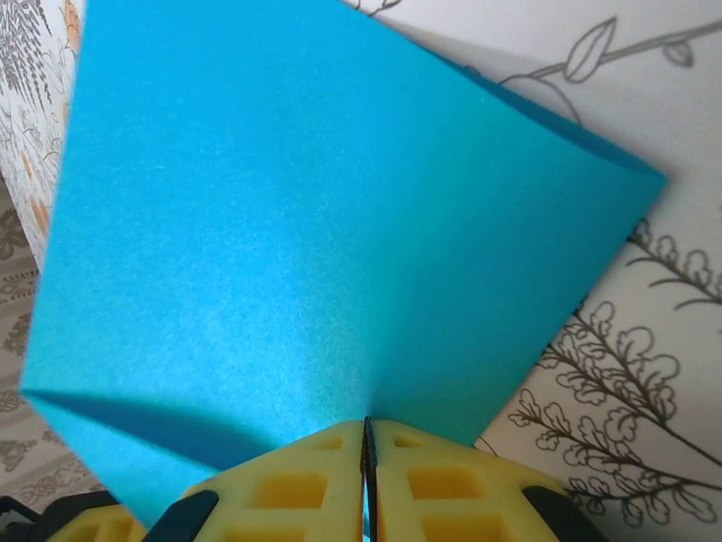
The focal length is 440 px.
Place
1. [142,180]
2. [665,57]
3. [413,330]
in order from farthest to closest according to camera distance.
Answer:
[142,180]
[413,330]
[665,57]

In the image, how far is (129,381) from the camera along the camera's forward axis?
0.346 feet

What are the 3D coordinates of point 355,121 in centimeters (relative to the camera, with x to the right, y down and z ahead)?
(-0.1, -2.2, 6.5)

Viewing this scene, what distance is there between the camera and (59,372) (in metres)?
0.110

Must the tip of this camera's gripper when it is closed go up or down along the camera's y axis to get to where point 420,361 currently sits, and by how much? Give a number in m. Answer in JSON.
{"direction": "up", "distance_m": 0.021}

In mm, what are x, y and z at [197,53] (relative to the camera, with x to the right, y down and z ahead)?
(-29, -38, 76)

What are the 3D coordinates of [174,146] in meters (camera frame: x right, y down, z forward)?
(-0.036, -0.024, 0.084)

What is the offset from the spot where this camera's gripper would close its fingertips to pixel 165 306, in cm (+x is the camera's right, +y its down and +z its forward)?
(-4.5, -2.8, 0.3)

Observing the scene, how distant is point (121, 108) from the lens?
8.7 centimetres

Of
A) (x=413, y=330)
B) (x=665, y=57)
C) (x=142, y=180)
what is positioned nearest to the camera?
(x=665, y=57)

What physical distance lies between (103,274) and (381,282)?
0.070 m

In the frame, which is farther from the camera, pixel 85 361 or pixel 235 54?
pixel 85 361

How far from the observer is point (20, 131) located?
29.7cm

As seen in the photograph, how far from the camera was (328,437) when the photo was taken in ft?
0.261

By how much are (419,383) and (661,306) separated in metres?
0.037

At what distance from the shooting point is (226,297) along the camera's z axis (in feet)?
0.293

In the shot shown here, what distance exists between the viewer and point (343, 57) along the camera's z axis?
0.208 ft

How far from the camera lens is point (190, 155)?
0.083 meters

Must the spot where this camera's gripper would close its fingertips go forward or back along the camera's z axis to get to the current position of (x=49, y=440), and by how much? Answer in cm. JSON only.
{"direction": "forward", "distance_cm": 51.6}

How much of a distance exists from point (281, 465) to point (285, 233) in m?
0.038

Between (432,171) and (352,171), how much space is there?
0.044 feet

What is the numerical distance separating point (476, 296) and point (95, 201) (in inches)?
3.30

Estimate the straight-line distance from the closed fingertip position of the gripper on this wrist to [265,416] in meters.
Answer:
0.023

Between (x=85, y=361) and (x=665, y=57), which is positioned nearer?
(x=665, y=57)

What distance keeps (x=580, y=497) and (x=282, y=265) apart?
0.059m

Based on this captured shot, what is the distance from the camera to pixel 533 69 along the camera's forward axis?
49mm

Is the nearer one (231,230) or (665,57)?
(665,57)
